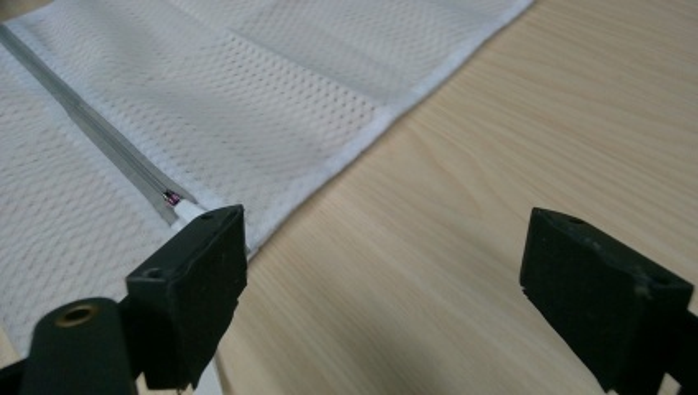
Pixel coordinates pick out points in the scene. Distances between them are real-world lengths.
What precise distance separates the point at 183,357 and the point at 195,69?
0.22 metres

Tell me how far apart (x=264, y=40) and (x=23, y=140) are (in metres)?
0.16

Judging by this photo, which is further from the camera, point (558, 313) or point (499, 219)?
point (499, 219)

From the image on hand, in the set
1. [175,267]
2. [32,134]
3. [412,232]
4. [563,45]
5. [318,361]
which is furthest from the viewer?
[563,45]

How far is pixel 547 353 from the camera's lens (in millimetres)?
142

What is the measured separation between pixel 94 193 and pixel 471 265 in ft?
0.64

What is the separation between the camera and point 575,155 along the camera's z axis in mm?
194

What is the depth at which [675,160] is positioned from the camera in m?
0.19

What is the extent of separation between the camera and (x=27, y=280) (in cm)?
16.4

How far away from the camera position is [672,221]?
0.560 ft

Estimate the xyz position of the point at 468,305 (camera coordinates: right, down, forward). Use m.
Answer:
(0.051, 0.046, 0.153)

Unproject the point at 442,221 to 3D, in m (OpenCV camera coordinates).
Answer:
(0.046, 0.012, 0.175)

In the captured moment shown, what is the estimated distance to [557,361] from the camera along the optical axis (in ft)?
0.46

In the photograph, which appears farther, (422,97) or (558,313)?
(422,97)

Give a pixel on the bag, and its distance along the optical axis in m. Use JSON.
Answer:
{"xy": [204, 91], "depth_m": 0.228}

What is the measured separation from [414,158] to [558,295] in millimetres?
122

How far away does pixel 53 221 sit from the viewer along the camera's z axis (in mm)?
181

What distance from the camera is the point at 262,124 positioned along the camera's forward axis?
0.693 feet
